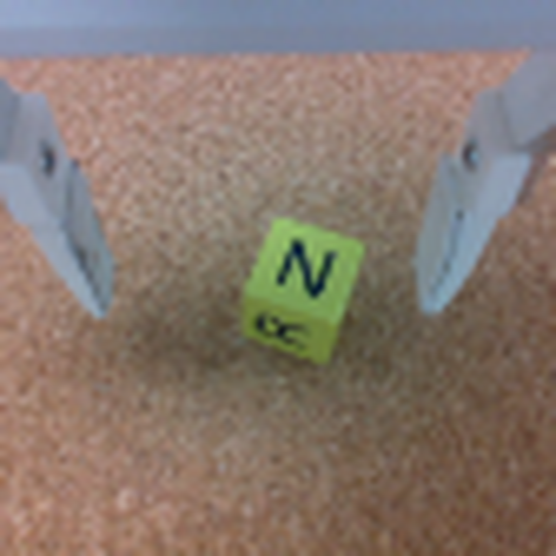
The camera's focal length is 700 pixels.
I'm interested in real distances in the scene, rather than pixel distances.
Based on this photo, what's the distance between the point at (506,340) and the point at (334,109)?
About 13.4 centimetres.
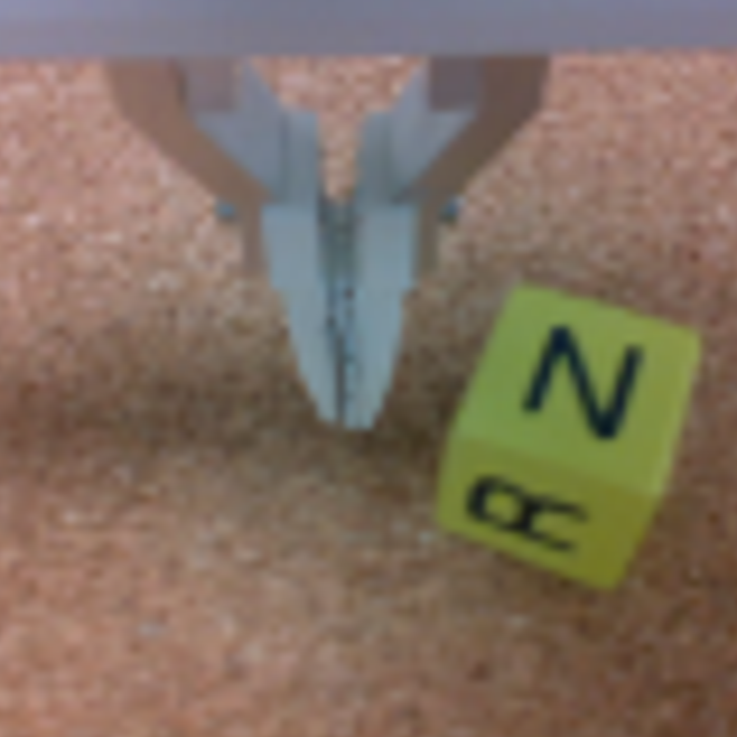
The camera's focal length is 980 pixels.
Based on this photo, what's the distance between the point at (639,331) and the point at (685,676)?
About 5.9 centimetres.
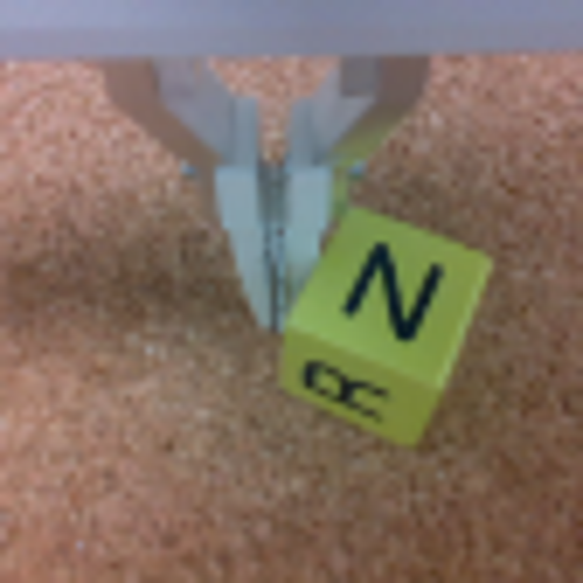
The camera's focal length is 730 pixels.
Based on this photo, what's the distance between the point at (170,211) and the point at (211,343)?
About 4.4 centimetres.
